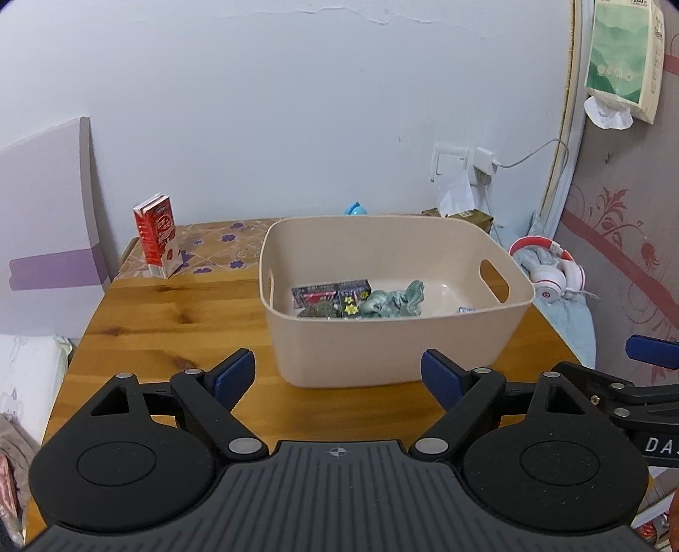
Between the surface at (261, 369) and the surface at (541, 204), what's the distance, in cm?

88.3

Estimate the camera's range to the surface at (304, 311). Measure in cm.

41.8

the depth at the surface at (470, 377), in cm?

10.2

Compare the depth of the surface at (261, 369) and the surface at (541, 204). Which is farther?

surface at (541, 204)

